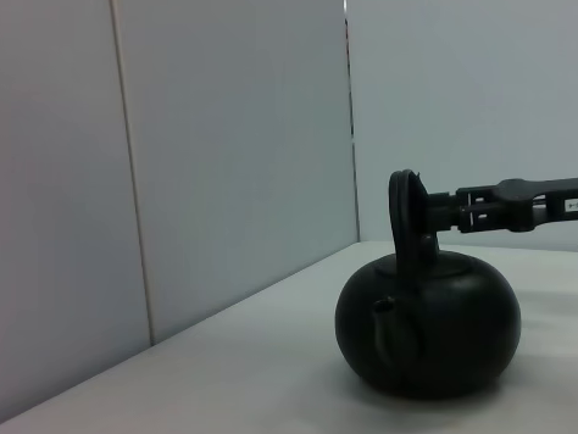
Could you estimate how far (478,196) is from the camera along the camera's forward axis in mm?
529

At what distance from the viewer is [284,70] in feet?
2.733

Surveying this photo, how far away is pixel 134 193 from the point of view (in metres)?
0.650

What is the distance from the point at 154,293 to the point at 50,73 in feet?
0.699

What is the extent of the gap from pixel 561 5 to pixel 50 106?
0.561 metres

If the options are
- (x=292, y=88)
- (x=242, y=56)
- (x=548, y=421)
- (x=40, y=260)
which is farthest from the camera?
(x=292, y=88)

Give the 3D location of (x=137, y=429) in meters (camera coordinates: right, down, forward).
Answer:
(-0.104, 0.146, 0.513)

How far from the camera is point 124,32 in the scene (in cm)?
63.1

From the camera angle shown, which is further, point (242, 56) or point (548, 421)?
point (242, 56)

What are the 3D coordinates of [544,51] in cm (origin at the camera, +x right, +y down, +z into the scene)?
(28.9, -18.7, 83.8)

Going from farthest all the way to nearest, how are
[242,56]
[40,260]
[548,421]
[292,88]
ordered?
[292,88]
[242,56]
[40,260]
[548,421]

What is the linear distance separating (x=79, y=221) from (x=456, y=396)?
320 millimetres

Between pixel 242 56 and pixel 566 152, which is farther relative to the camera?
pixel 566 152

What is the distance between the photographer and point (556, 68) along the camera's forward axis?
2.741ft

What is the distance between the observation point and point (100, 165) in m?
0.617

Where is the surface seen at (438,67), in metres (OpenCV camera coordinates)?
(0.182, -0.183, 0.905)

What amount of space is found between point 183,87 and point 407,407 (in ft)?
1.184

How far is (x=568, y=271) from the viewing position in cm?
78.7

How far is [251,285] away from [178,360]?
183 mm

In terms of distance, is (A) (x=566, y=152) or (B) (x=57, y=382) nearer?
(B) (x=57, y=382)

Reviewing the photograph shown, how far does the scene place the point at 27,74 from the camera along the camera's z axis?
55.5 centimetres

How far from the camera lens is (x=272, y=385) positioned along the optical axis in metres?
0.562

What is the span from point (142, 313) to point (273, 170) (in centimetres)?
23.9
